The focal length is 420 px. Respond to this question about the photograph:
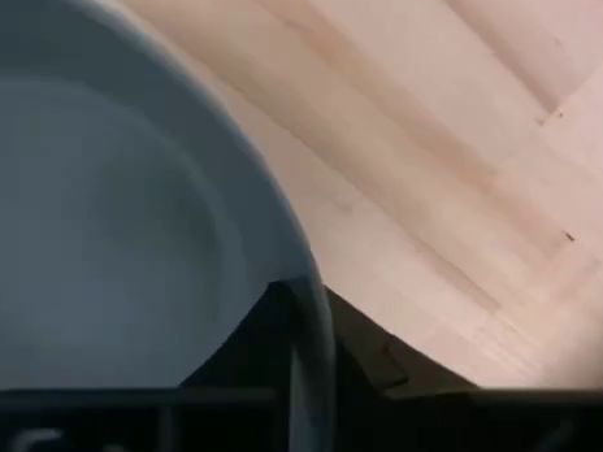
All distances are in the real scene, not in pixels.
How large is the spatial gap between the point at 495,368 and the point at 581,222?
58mm

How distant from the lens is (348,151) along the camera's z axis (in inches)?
5.02

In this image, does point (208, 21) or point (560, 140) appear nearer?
point (208, 21)

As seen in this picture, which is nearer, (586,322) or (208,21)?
(208,21)

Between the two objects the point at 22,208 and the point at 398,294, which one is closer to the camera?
the point at 22,208

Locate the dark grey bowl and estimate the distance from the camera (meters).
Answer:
(48, 238), 0.124 meters

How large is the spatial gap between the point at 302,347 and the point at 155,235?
2.36 inches

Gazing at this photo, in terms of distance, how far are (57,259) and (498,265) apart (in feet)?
0.470

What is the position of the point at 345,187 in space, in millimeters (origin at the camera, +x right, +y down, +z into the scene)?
(13, -12, 131)

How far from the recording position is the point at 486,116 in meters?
0.131

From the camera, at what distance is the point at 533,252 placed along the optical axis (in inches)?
5.71

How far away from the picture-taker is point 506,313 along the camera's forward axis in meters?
0.151

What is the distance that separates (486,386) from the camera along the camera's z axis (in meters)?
0.159

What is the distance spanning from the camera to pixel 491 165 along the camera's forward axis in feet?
0.441

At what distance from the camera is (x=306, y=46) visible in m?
0.118

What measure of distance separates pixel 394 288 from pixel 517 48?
0.264 feet

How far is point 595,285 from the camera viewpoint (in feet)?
0.496

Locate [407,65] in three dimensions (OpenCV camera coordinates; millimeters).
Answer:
(30, -46, 124)
